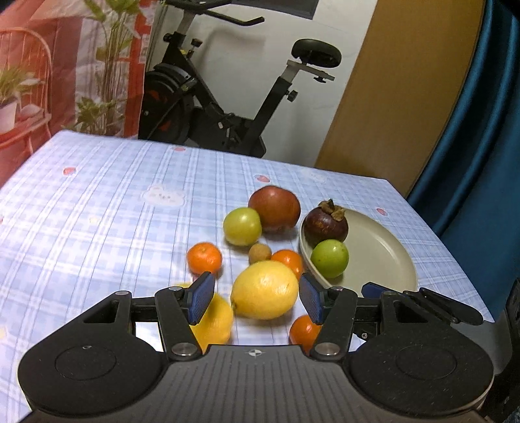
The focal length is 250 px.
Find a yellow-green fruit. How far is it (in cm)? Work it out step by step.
Location: (242, 225)
Edge pixels: (239, 208), (245, 246)
Size in pixels = sqrt((245 - 239)^2 + (246 - 208)^2) = 38 px
Physical size: about 4.6 cm
Distance = focal length * physical size / size in pixels = 250 * 4.6 / 38 = 30.3 cm
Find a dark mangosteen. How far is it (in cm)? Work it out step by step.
Location: (326, 224)
Edge pixels: (302, 228), (346, 218)
Size in pixels = sqrt((346 - 302)^2 + (228 - 218)^2) = 45 px
Physical size: about 6.0 cm
Distance = focal length * physical size / size in pixels = 250 * 6.0 / 45 = 33.3 cm
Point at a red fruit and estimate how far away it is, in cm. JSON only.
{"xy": [275, 208], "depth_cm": 30.6}
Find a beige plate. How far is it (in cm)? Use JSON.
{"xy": [383, 260], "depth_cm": 34.7}
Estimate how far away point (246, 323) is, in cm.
22.7
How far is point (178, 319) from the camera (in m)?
0.077
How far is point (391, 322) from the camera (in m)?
0.069
